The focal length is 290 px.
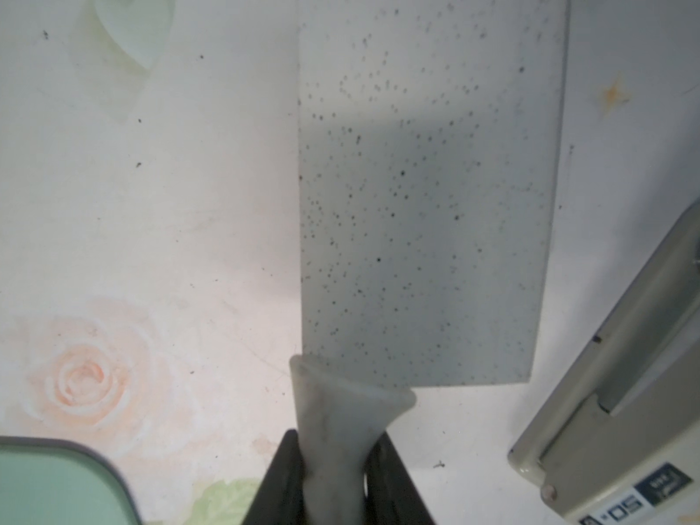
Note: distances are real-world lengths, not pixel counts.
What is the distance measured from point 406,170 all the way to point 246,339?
10.5cm

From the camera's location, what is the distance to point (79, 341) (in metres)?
0.133

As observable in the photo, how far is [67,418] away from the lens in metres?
0.136

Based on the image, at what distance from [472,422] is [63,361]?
0.208 metres

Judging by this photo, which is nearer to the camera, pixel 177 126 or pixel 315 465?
pixel 315 465

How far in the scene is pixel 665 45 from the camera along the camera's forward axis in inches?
5.82

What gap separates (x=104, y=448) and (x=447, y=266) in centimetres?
18.4

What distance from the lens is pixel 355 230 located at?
0.089 meters

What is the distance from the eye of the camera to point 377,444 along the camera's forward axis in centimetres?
8.5

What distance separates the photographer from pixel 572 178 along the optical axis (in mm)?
149

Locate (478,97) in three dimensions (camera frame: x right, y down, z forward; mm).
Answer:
(36, -43, 87)

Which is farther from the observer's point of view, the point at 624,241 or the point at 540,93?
the point at 624,241

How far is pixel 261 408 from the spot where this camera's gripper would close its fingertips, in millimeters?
66

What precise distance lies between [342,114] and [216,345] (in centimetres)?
11.5

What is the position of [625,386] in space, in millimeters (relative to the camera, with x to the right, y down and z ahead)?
(122, 52, 141)

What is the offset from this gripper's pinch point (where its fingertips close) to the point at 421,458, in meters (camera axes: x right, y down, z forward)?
(0.044, 0.042, 0.061)

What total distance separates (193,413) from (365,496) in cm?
10.5

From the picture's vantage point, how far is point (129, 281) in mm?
133

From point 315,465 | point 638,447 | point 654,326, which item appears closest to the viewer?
point 315,465

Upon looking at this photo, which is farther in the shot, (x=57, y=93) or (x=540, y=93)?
(x=57, y=93)

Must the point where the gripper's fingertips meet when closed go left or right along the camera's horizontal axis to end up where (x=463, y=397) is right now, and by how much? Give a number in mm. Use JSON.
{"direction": "right", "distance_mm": 65}

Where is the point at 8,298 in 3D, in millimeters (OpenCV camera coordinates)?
(-165, 16, 128)

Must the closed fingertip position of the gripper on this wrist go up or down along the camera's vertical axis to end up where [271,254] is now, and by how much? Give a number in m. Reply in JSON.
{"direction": "up", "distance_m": 0.056}

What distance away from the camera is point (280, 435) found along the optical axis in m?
0.147

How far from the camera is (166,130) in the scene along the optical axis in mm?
129

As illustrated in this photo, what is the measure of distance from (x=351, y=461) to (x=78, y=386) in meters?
0.149

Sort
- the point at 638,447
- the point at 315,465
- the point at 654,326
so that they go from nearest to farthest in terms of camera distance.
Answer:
the point at 315,465 < the point at 638,447 < the point at 654,326
